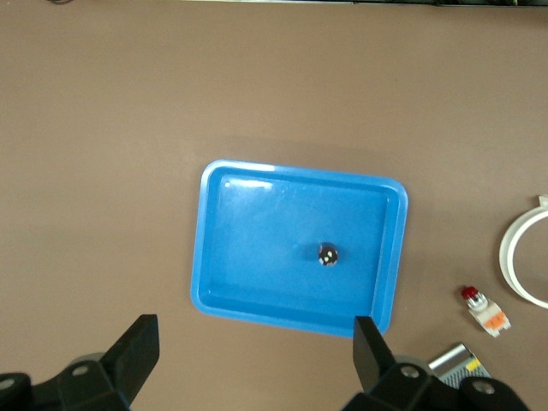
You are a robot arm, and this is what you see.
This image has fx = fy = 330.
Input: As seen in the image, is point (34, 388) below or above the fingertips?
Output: In the image, point (34, 388) is below the fingertips.
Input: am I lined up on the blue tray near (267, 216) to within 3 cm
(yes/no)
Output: Yes
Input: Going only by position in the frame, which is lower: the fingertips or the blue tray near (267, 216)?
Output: In the frame, the fingertips appear lower than the blue tray near (267, 216).
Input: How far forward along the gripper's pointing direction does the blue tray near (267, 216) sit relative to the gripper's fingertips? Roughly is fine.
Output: Estimated 41 cm.
